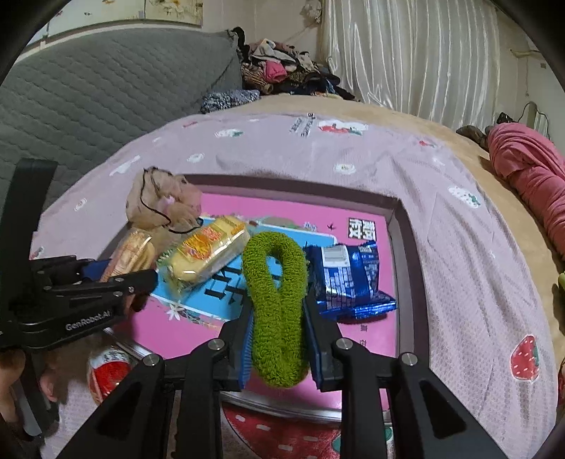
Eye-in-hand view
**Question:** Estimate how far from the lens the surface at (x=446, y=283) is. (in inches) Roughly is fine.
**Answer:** 7 in from the camera.

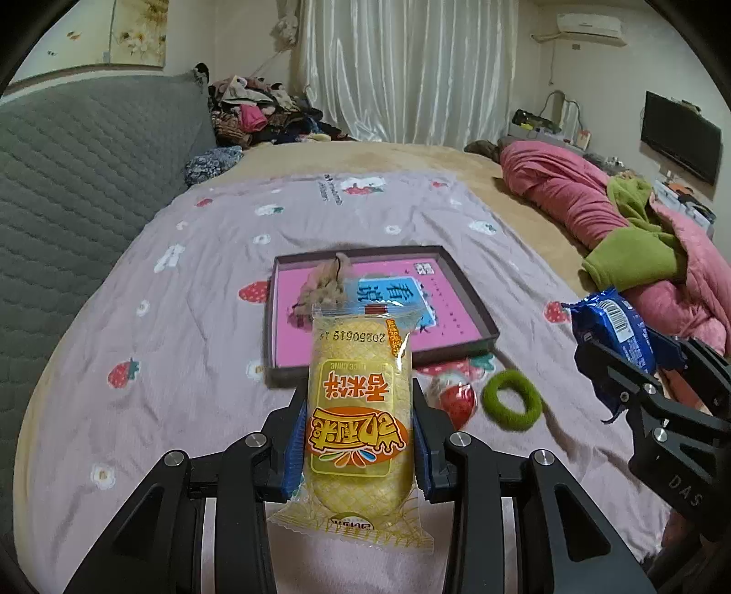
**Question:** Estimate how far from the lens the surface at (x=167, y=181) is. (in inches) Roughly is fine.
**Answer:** 32 in from the camera.

